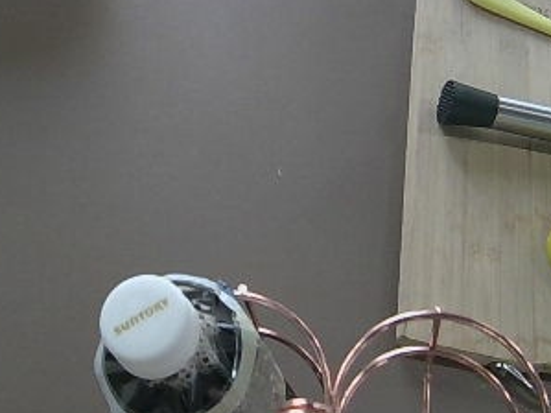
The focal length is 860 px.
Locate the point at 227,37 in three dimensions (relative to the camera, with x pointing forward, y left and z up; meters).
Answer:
(0.649, 0.037, 0.129)

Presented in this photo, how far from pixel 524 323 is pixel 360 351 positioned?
109 millimetres

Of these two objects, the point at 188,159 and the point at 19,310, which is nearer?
the point at 19,310

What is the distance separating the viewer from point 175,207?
0.57 metres

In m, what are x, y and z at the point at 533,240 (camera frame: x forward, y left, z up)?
(0.595, -0.173, -0.023)

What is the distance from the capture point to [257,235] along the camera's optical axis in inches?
22.44

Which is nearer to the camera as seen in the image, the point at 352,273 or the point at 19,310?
the point at 19,310

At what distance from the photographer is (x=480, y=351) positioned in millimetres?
545

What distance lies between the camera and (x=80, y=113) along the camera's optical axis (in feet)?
1.94

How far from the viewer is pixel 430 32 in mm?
677

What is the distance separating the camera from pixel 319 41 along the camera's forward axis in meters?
0.67

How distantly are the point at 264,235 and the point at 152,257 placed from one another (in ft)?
0.25

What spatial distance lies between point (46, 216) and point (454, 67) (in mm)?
326

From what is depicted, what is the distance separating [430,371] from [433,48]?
0.26 meters

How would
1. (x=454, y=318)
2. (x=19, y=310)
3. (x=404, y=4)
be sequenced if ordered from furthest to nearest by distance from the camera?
(x=404, y=4) → (x=454, y=318) → (x=19, y=310)

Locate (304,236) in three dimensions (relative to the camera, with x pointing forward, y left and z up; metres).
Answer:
(0.576, -0.019, -0.020)

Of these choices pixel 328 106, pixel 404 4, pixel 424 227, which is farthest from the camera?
pixel 404 4

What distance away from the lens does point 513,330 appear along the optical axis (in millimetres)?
557

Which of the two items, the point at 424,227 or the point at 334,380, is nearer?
the point at 334,380

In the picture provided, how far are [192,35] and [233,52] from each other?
0.03m

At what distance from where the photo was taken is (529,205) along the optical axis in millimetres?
610

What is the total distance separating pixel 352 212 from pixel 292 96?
0.10 meters

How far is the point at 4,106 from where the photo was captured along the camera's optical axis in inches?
22.91
